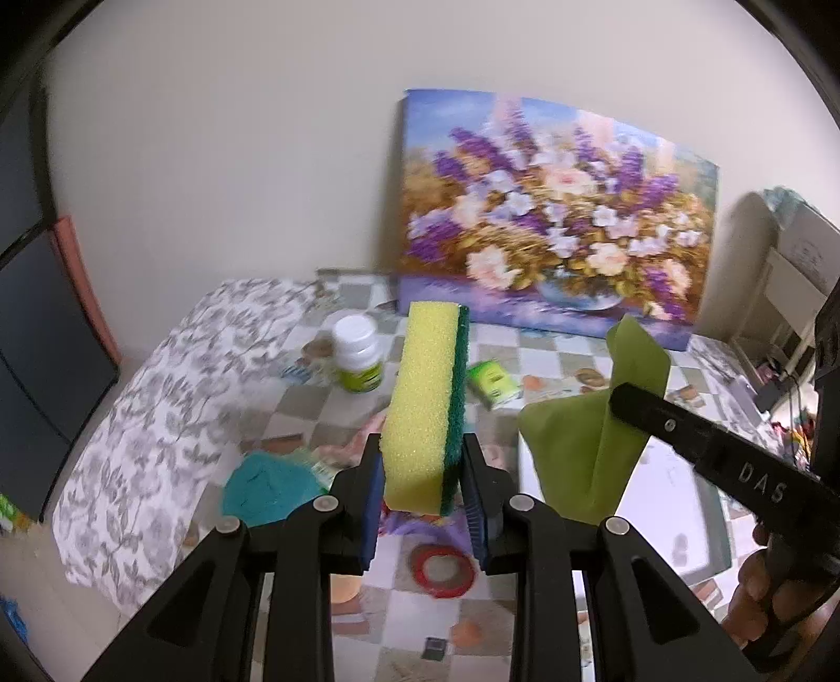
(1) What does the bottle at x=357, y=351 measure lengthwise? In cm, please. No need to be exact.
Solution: 10 cm
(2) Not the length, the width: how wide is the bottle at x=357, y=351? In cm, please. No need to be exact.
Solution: 6 cm
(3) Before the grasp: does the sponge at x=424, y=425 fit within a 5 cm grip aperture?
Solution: yes
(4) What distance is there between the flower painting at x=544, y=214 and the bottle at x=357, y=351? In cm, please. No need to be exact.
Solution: 36 cm
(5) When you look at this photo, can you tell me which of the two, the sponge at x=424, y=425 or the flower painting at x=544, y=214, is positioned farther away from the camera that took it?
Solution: the flower painting
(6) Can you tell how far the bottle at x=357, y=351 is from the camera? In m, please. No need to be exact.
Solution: 0.37 m
